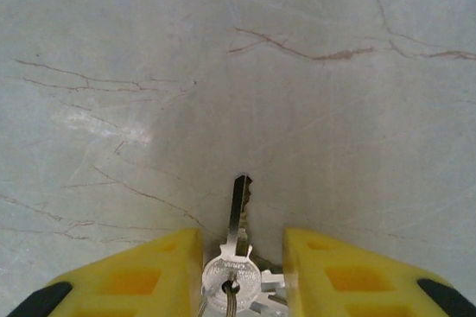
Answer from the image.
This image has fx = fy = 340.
Q: Estimate how far from the lens the key seen at x=237, y=212 is.
A: 9.0cm, roughly.
Q: What vertical jog, in the gripper's own frame, puts the fingertips in line with the key seen at x=237, y=212?
A: The key seen at x=237, y=212 is 1.0cm up.
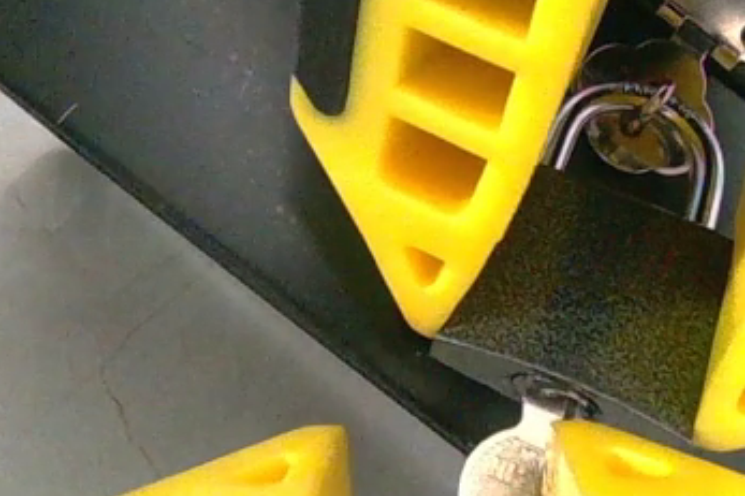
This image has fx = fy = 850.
Q: Estimate how far from the lens the padlock seen at x=600, y=278 is.
A: 10.2cm, roughly.
Q: What vertical jog, in the gripper's own frame, puts the fingertips in line with the shackle seen at x=711, y=181?
A: The shackle seen at x=711, y=181 is 1.3cm up.
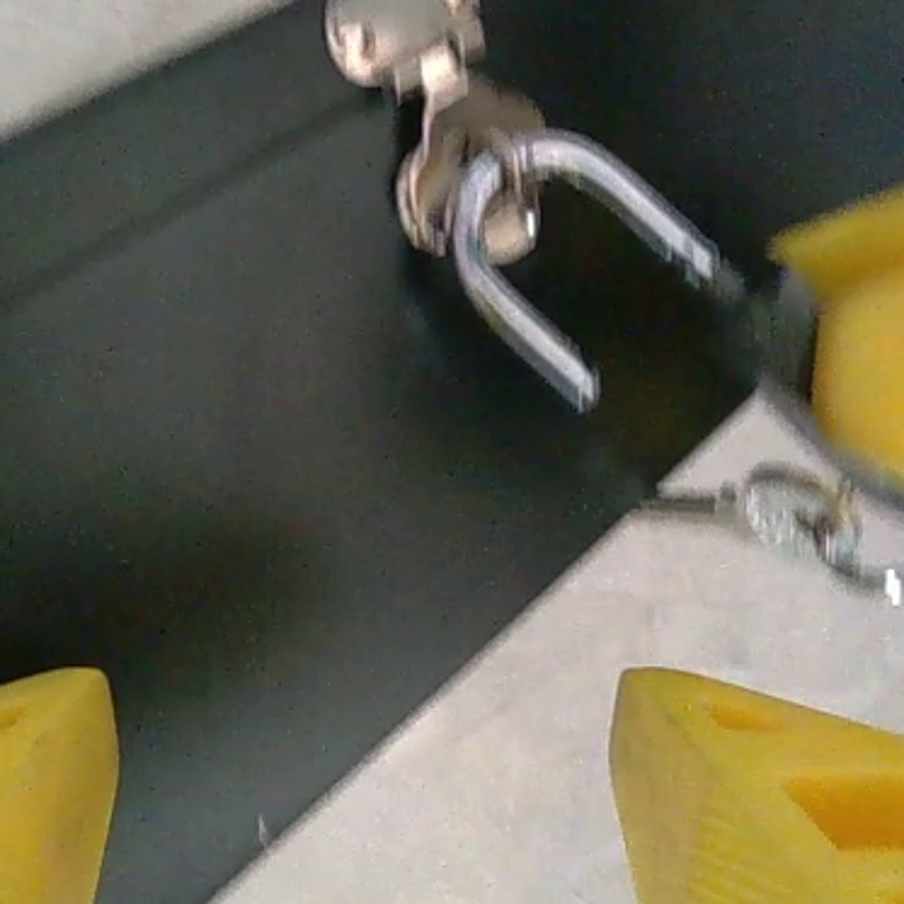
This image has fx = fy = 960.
Q: Estimate how far from the lens the black box seen at x=81, y=454 is.
A: 10.7cm, roughly.
Q: What vertical jog, in the gripper's own frame, puts the fingertips in line with the black box seen at x=81, y=454?
A: The black box seen at x=81, y=454 is 1.6cm up.
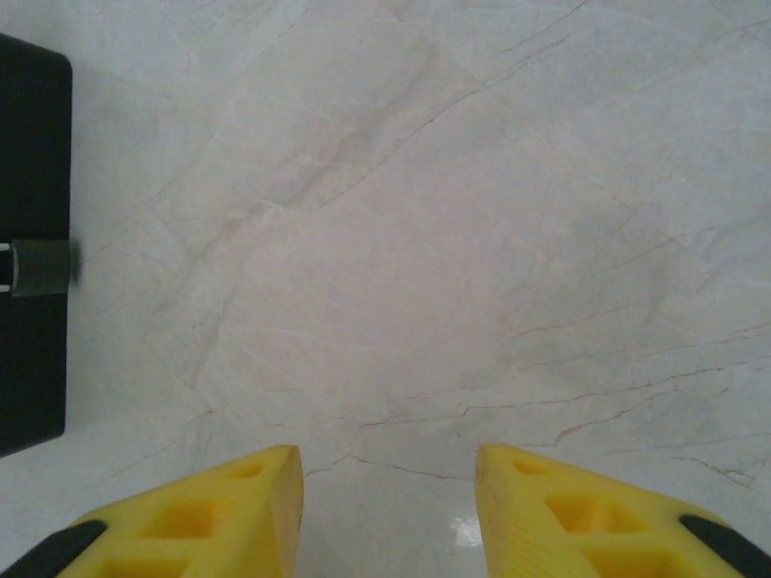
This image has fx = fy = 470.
Q: Estimate how far from the lens the tiny dark-and-silver padlock seen at x=36, y=269 is.
A: 25.8cm, roughly.
